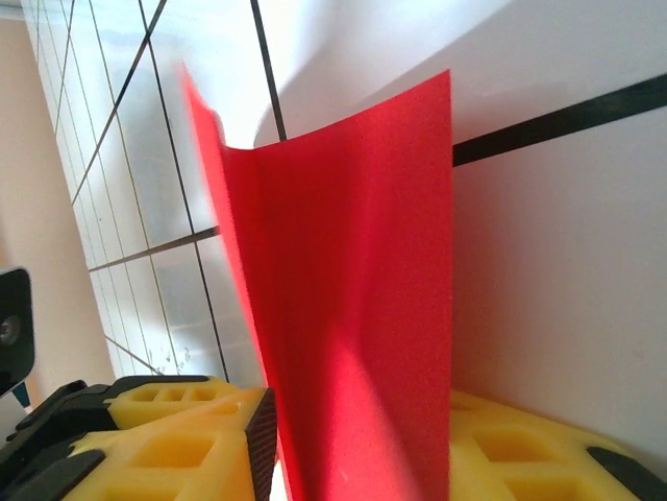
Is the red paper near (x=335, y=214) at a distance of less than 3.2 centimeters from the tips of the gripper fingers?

Nope.

